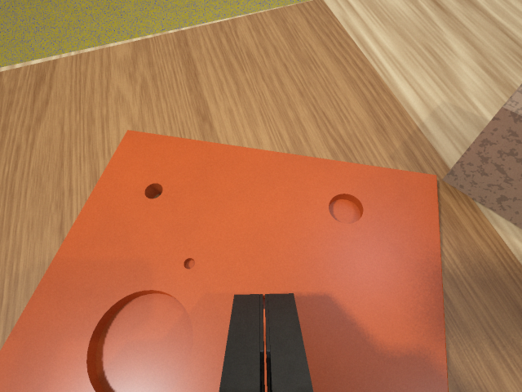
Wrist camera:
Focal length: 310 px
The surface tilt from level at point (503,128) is 90 degrees.
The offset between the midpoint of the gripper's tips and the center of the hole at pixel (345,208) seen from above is 7.8 centimetres.
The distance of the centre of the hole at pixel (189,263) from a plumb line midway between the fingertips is 5.3 centimetres.
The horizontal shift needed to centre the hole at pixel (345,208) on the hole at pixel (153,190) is 11.6 centimetres.
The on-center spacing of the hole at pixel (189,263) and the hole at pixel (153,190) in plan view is 5.4 centimetres.
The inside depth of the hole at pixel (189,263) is 0.4 centimetres.
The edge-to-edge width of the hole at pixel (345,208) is 1.9 centimetres.
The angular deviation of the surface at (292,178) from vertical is 90 degrees.
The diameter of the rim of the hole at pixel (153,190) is 1.1 centimetres.
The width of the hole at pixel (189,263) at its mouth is 0.6 centimetres.
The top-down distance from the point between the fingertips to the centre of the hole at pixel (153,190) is 10.5 centimetres.
